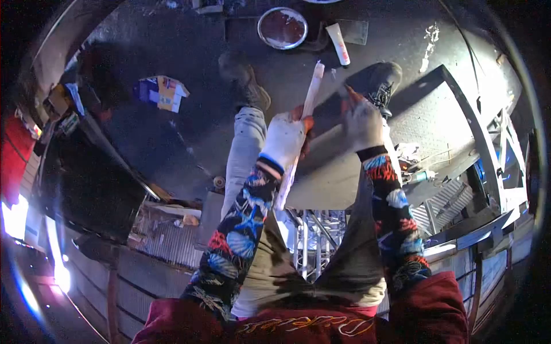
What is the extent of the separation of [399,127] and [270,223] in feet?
2.694

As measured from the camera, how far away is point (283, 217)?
363.0 cm

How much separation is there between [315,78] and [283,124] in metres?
0.155

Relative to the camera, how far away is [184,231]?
13.230 feet

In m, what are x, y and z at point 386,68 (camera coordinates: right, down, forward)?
(0.424, -0.386, 0.458)

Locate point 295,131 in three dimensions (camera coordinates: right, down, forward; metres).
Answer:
(0.044, -0.076, 0.313)

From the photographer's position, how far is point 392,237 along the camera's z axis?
0.263 m

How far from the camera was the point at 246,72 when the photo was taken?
0.595 metres

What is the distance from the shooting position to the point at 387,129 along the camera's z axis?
0.517 m

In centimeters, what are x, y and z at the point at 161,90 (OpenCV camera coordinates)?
(-52.8, -39.8, 65.5)

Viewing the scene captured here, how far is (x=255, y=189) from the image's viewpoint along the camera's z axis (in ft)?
1.011

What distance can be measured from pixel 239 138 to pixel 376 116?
1.327ft

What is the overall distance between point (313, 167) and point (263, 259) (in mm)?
925

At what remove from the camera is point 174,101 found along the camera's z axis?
72.1 cm

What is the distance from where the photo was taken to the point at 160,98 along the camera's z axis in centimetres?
69.1

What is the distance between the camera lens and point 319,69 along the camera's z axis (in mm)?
353

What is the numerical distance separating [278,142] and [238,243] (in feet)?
0.630
